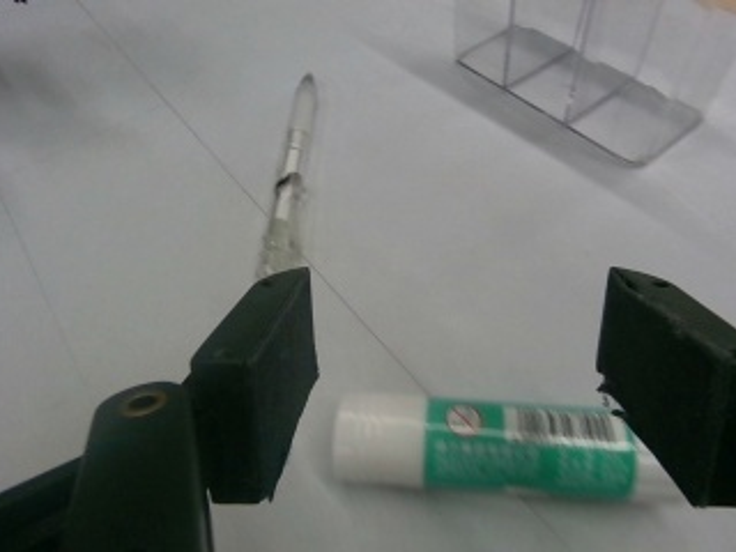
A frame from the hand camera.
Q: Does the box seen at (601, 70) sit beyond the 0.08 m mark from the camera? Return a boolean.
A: true
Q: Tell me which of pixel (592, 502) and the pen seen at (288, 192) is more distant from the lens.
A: pen seen at (288, 192)
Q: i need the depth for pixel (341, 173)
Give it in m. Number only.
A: 0.239
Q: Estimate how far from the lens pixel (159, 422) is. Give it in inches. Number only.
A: 2.6
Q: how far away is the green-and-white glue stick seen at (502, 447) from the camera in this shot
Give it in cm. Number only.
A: 13.4
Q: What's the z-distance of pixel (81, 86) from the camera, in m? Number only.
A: 0.308
